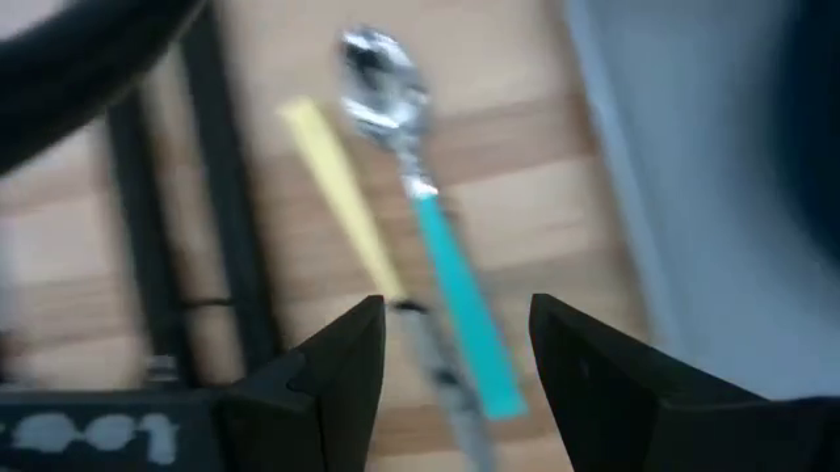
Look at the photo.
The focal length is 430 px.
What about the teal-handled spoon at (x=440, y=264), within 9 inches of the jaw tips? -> yes
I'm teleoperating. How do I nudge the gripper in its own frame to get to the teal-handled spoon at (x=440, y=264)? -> left 0.1 inches / down 1.2 inches / forward 4.1 inches
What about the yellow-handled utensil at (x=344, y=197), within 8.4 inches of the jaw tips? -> yes
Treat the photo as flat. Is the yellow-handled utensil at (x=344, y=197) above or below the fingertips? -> above
